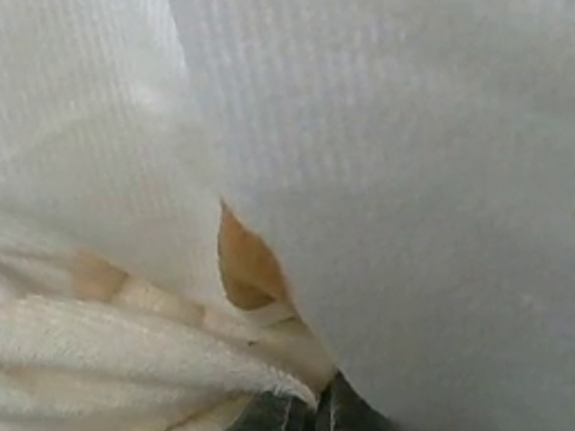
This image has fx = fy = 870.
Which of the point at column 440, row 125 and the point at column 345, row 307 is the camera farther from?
The point at column 345, row 307
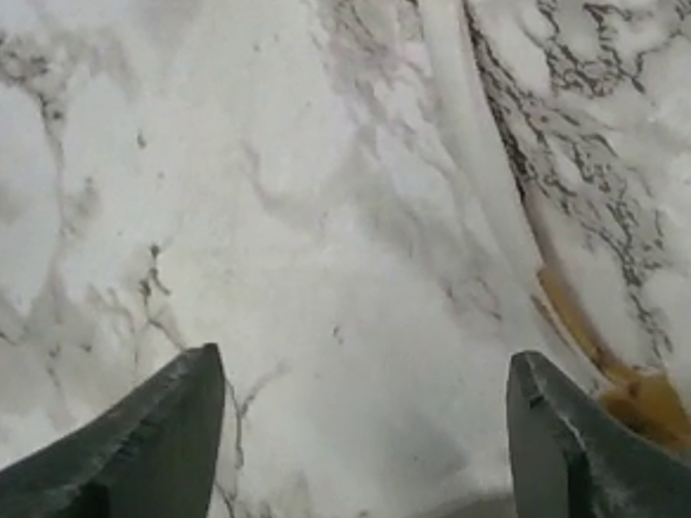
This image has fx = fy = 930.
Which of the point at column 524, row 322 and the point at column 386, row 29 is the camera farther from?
The point at column 386, row 29
